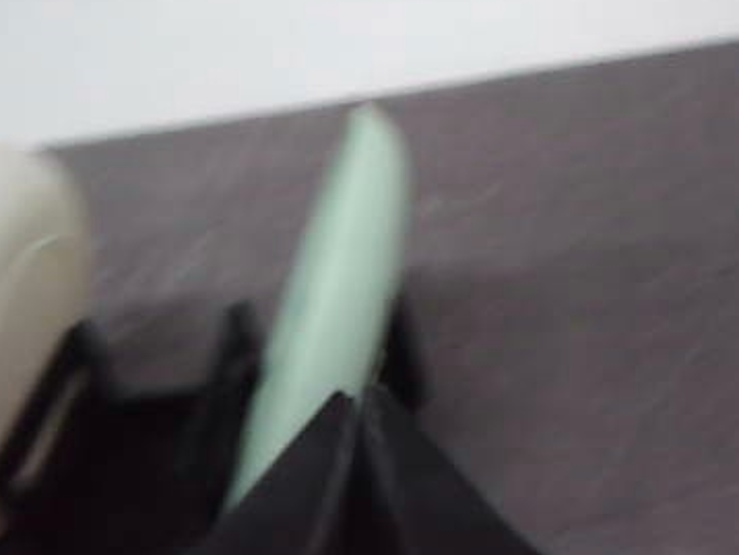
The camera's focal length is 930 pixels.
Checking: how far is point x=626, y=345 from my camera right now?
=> ~47.5 cm
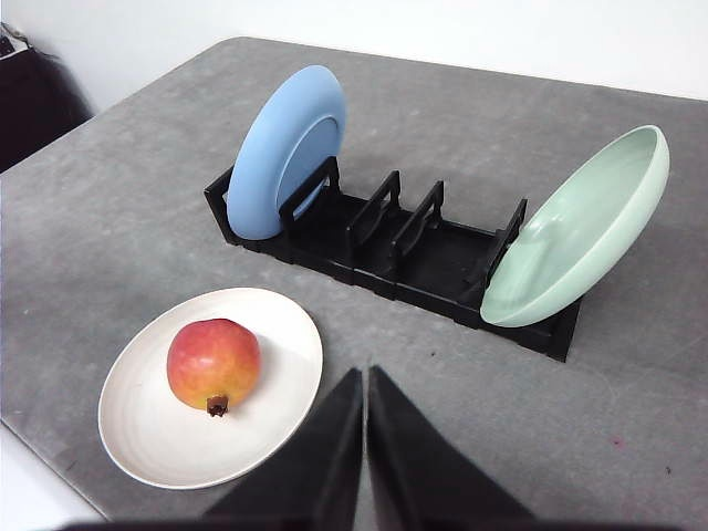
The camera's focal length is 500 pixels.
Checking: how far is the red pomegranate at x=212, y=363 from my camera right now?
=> ~40.8 cm
